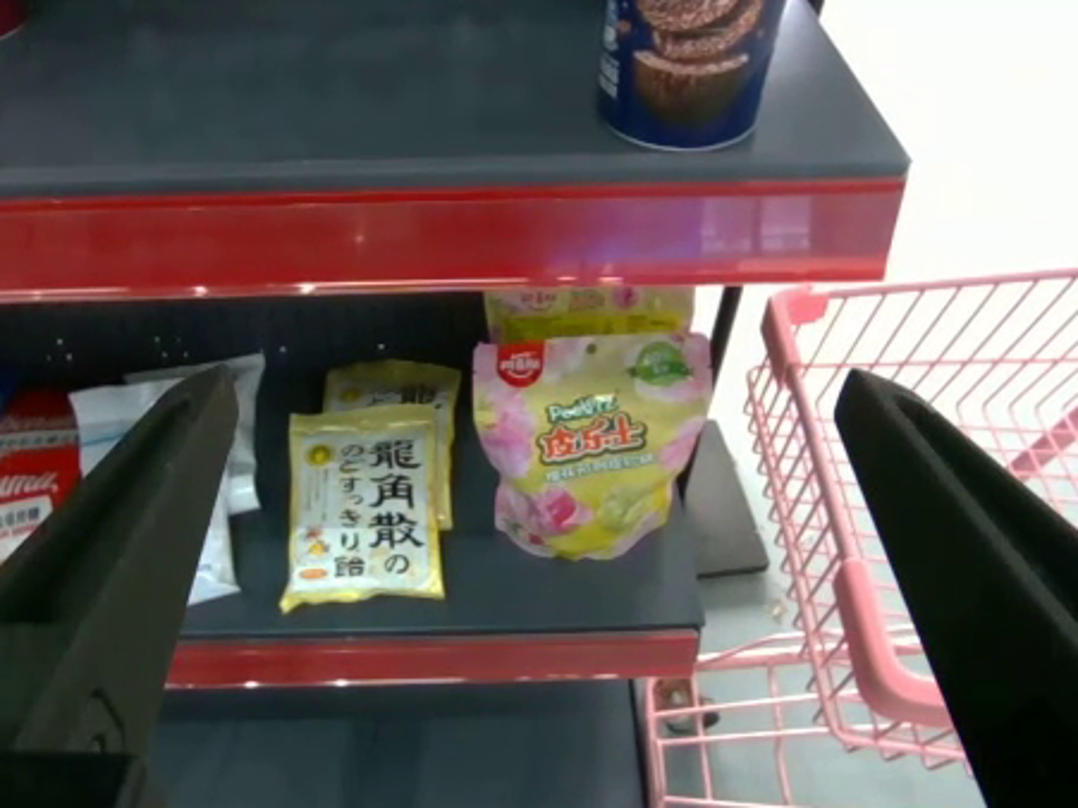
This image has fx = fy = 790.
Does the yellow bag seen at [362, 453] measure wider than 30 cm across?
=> No.
